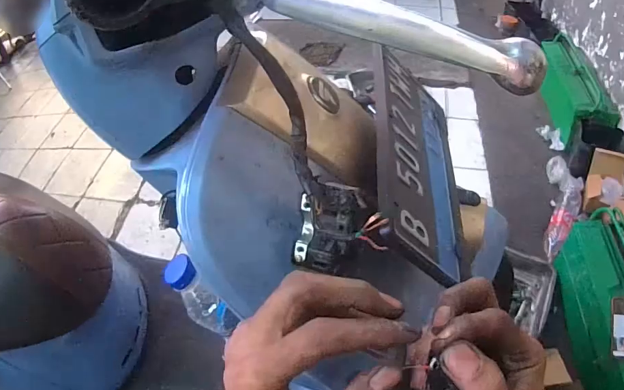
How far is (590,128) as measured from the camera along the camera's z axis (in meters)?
1.323

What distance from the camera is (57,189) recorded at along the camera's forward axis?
1834mm

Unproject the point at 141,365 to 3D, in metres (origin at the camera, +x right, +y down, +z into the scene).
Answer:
(-0.370, 0.355, 0.788)

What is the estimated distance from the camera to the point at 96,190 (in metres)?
1.728

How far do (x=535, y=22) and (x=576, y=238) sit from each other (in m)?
1.699

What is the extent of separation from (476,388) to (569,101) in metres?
1.665

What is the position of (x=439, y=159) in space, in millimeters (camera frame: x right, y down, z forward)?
(141, -40, 450)

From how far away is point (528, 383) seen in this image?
211 mm

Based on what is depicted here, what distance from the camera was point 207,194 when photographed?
11.25 inches

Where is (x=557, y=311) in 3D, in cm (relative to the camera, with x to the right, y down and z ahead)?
(74.6, 35.8, 109.5)

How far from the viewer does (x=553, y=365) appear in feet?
2.964

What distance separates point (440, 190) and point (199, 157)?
0.243 m

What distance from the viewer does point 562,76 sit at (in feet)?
5.080

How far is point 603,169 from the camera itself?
1.253 m

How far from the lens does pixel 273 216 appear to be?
1.013 feet
